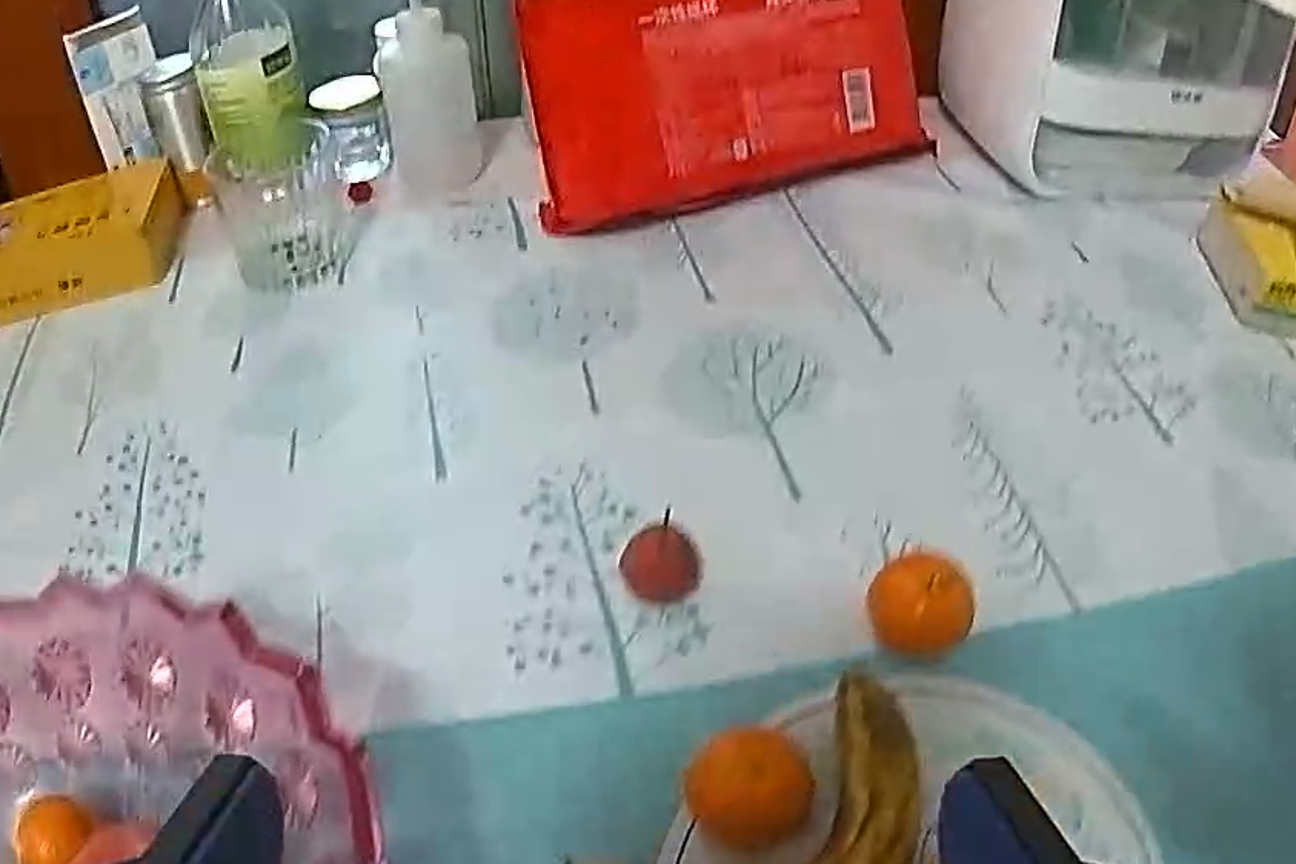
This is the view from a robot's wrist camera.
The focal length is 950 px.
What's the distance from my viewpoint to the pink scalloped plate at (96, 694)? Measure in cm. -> 33.8 cm
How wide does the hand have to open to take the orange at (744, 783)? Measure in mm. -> 45 mm
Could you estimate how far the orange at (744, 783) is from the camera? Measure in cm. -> 31.4 cm
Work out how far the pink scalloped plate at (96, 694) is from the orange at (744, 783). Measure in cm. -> 25.4 cm
